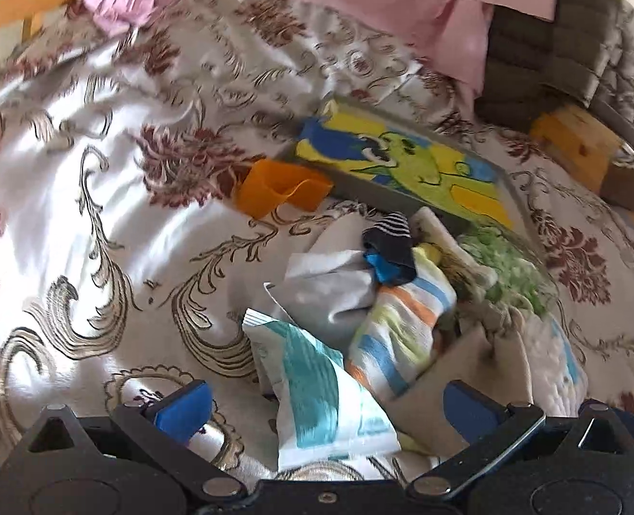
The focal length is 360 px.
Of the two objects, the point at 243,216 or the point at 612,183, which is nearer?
the point at 243,216

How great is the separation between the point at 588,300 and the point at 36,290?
0.61m

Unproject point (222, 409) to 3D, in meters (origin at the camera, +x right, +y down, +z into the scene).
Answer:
(-0.051, 0.080, 0.175)

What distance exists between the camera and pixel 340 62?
61.2cm

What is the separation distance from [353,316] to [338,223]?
0.10m

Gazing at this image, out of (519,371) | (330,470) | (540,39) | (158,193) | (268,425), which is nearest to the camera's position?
(330,470)

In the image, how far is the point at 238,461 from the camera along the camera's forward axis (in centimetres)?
13.6

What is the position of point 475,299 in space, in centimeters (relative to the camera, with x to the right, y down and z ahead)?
(13.2, 3.3, 27.9)

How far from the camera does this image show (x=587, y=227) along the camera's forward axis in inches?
19.21

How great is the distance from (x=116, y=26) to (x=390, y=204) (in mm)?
560

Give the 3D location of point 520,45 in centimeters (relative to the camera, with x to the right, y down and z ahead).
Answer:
(49.8, -55.3, 68.4)

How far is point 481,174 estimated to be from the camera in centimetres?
59.8

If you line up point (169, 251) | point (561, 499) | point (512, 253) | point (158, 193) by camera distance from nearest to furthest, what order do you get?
point (561, 499) < point (169, 251) < point (158, 193) < point (512, 253)

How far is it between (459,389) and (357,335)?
10.5 centimetres

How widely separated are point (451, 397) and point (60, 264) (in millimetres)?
214

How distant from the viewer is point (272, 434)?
167 millimetres

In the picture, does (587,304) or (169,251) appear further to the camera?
(587,304)

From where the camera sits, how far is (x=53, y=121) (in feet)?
0.71

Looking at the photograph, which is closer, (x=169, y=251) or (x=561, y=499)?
(x=561, y=499)

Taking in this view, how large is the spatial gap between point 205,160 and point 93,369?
0.28m

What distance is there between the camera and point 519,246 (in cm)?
37.8

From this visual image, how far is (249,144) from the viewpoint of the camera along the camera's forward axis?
1.401ft

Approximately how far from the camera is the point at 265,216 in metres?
0.35
